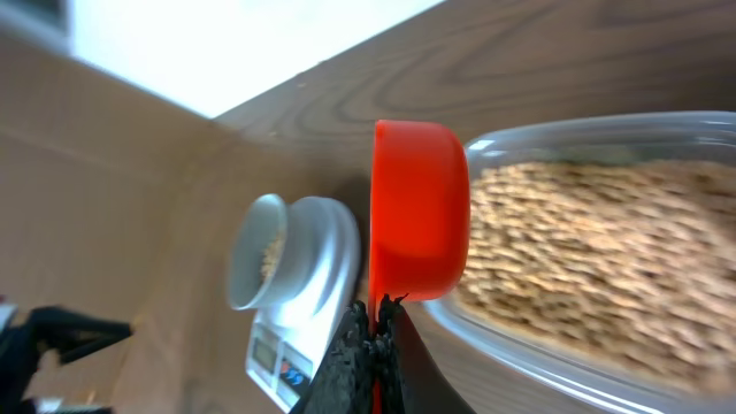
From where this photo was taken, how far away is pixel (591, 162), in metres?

I'd estimate 0.187 m.

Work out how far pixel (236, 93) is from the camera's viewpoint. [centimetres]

85.2 cm.

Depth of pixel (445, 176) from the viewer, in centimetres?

Around 10.2 cm.

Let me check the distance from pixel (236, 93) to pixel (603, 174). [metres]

Straight line: 0.821 m.

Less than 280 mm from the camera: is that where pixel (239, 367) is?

nope

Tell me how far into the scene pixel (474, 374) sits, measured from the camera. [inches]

About 10.0 in from the camera.

